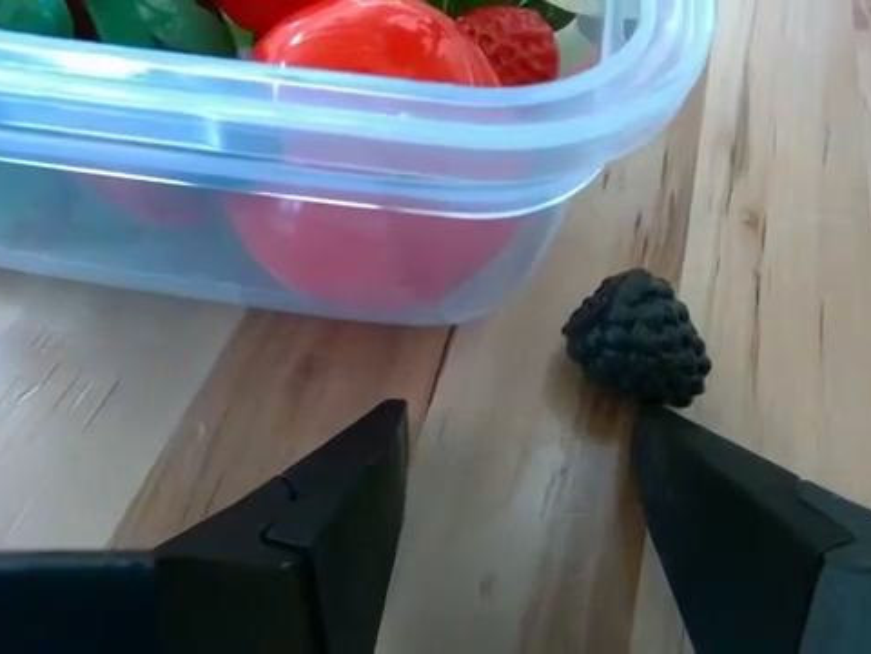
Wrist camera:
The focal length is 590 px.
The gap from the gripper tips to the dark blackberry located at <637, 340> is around 2.6 centimeters.
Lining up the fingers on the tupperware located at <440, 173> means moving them 1.5 centimeters to the left and 4.9 centimeters up.
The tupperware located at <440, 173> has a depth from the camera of 7.3 centimeters.
